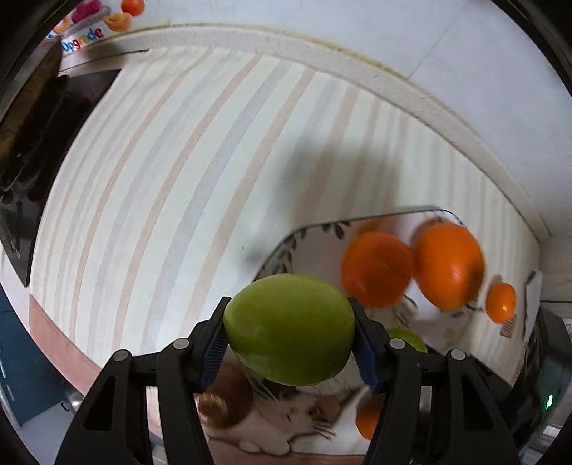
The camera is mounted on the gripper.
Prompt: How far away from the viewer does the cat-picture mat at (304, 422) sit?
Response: approx. 182 millimeters

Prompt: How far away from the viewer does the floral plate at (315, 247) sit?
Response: approx. 185 millimeters

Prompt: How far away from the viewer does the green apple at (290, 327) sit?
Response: approx. 78 millimeters

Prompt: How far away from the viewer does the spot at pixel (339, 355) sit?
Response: approx. 79 millimeters

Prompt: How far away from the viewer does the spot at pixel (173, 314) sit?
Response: approx. 184 millimeters

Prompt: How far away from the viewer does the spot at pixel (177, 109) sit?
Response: approx. 206 millimeters

